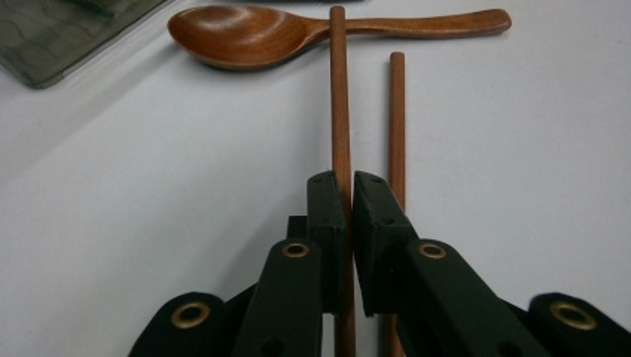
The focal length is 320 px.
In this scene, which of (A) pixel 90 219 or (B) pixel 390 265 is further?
(A) pixel 90 219

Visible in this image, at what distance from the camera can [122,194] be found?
0.131 m

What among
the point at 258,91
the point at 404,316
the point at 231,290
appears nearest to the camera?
the point at 404,316

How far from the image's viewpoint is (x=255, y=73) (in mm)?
163

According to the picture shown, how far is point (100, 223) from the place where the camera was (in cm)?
12.5

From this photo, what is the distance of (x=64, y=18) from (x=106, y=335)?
169 mm

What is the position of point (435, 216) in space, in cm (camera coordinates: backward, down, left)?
(-13.3, 1.6, -5.0)

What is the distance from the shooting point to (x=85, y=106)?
5.92 inches

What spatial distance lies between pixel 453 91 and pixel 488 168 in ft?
0.148

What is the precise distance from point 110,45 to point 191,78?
5.0 cm

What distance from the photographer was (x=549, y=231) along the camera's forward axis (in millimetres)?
132

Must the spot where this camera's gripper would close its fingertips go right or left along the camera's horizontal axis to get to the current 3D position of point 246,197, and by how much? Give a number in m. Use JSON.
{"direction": "left", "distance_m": 0.039}

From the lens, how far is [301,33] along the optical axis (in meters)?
0.162

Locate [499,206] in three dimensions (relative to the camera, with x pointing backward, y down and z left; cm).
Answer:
(-13.6, 1.2, -7.8)

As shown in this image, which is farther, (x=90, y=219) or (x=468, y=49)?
(x=468, y=49)

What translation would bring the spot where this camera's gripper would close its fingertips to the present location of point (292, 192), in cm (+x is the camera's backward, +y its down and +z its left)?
(-2.2, 0.0, 2.0)

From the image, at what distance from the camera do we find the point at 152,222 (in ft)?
0.415

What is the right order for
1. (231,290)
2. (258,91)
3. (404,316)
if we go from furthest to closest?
(258,91) > (231,290) > (404,316)

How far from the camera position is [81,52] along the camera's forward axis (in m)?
0.159

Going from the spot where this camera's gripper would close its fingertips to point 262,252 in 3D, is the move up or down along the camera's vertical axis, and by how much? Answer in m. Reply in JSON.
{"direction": "down", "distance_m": 0.022}

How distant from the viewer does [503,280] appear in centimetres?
12.2

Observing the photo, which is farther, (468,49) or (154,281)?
(468,49)

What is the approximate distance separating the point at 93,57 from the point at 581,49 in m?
0.265

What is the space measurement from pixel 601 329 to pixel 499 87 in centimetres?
14.3

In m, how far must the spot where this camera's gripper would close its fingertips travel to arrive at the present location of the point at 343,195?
0.007

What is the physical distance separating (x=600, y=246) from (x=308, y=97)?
14.0 centimetres

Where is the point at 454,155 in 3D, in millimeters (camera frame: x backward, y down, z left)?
(-146, -10, -64)
